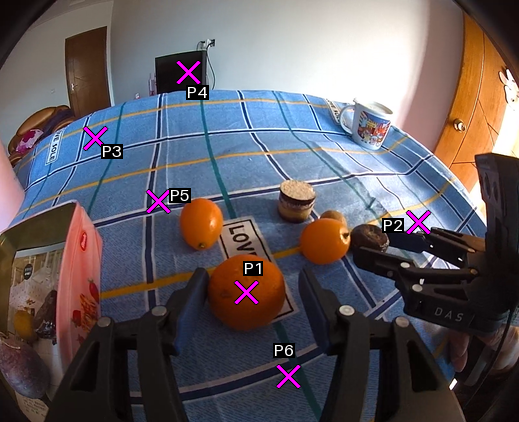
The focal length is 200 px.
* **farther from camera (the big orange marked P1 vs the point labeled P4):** The point labeled P4
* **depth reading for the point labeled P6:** 0.092 m
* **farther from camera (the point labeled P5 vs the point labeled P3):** The point labeled P3
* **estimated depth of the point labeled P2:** 0.207 m
